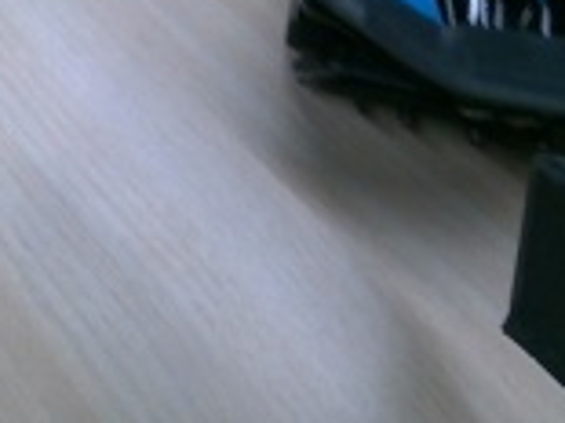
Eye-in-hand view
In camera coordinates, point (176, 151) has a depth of 14.0cm.
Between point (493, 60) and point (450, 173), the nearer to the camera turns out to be point (493, 60).
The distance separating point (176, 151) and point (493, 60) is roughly 5.5cm.
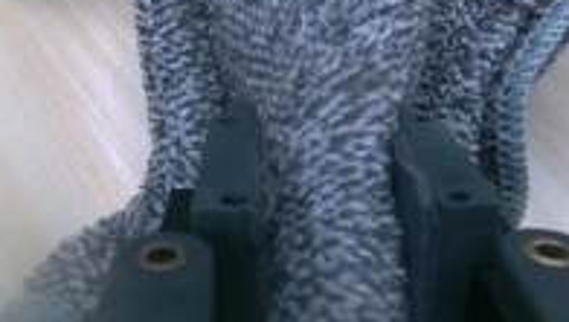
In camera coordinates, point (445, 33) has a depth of 9.4cm.
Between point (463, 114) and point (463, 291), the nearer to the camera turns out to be point (463, 291).
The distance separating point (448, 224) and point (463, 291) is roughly 0.8cm.
